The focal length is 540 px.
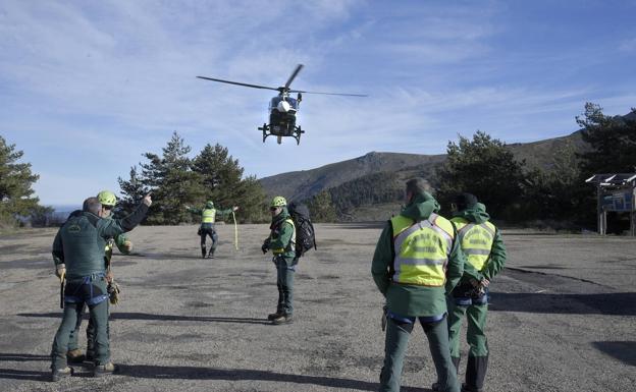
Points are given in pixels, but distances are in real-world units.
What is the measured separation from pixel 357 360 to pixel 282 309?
2.25 metres

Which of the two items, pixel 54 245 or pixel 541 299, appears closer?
pixel 54 245

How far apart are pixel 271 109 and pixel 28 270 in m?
13.1

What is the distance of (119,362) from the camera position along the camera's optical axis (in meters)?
6.15

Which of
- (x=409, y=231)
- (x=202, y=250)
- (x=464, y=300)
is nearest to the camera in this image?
(x=409, y=231)

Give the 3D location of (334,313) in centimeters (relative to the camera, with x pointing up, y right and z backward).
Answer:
(-194, 28, -888)

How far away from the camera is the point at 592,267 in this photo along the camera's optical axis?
1416cm

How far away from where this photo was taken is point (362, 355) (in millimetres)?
6402

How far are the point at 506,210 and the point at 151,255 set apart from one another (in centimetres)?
2905

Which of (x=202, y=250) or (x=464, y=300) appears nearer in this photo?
(x=464, y=300)

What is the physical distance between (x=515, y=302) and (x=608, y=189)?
875 inches

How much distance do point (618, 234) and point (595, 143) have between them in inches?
415

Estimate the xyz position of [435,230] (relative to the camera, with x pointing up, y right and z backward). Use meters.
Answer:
(-0.28, 0.95, -4.32)

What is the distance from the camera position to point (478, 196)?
4228 cm

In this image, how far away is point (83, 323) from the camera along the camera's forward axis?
8.07 m

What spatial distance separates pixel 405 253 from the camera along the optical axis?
4.25 metres

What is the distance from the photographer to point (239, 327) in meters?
7.98

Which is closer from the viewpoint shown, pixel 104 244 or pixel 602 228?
pixel 104 244

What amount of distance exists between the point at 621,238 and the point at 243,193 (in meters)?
46.1

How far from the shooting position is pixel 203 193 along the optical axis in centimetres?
5769

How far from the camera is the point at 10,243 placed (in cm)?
2395

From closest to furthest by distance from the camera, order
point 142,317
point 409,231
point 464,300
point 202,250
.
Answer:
1. point 409,231
2. point 464,300
3. point 142,317
4. point 202,250

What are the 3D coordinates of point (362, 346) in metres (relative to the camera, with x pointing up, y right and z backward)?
(-1.91, 0.56, -6.80)
